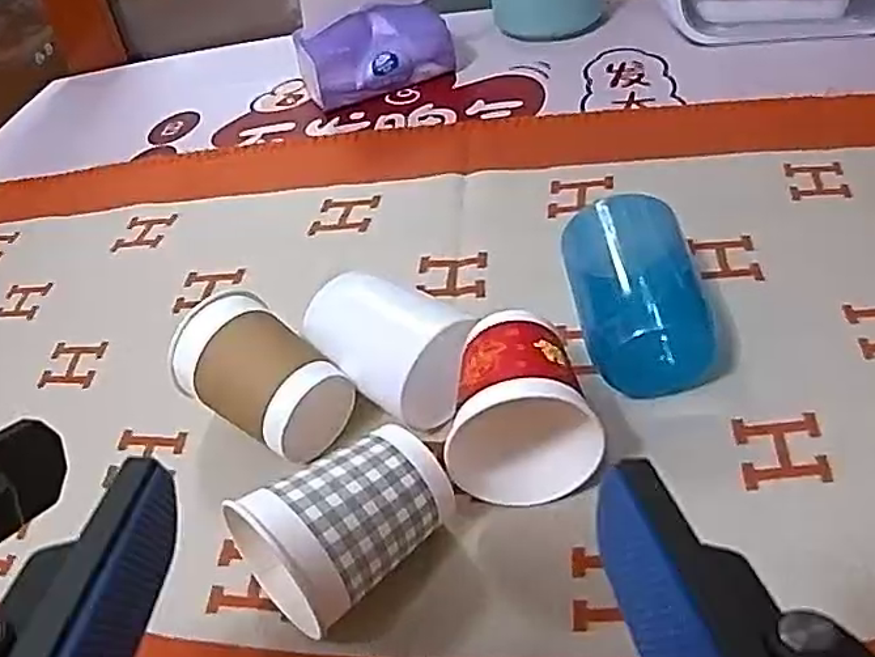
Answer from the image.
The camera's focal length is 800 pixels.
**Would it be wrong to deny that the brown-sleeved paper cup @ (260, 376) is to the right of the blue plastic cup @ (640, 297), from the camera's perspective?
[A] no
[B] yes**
[A] no

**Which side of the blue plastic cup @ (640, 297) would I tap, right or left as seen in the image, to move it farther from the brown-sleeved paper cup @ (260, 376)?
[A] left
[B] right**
[A] left

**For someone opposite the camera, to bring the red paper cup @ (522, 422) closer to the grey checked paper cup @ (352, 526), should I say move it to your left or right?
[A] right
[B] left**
[A] right

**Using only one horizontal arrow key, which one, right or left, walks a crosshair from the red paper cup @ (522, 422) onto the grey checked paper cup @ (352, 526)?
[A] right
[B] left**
[B] left

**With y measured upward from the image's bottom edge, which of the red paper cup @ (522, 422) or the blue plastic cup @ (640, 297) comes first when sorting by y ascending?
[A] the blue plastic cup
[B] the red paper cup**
[B] the red paper cup

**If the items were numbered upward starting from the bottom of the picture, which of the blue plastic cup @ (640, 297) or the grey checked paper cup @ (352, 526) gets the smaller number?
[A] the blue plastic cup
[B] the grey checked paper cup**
[B] the grey checked paper cup

